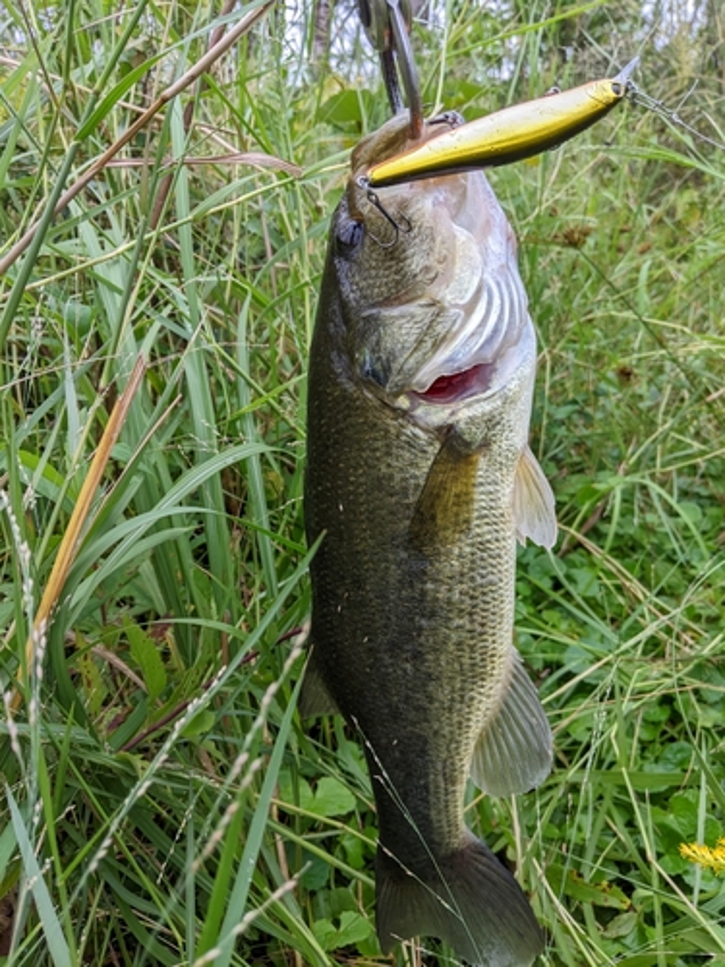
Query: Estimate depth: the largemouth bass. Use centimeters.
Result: about 67.6 cm
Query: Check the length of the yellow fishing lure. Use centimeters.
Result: about 10.1 cm
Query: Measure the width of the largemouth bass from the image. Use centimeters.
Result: about 11.6 cm
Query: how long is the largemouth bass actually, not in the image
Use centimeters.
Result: about 39.8 cm
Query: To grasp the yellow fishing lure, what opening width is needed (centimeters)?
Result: about 1.8 cm
